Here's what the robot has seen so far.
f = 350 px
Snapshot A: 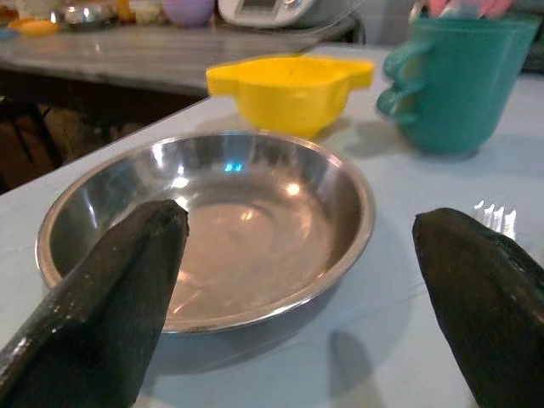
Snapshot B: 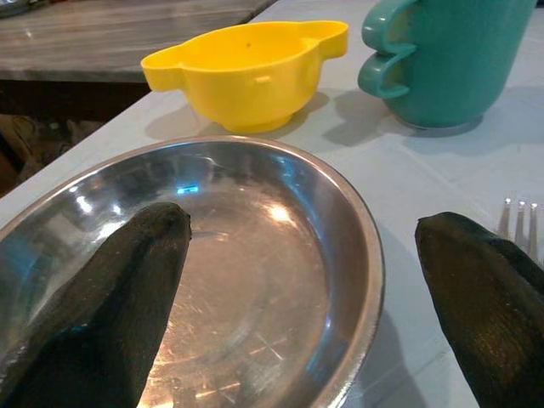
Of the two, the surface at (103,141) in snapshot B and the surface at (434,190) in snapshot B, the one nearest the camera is the surface at (434,190) in snapshot B.
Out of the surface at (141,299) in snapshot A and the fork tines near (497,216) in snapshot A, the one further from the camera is the fork tines near (497,216) in snapshot A.
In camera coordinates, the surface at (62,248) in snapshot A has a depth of 16 centimetres.
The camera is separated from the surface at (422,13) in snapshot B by 18 centimetres.
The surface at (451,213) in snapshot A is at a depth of 9 centimetres.
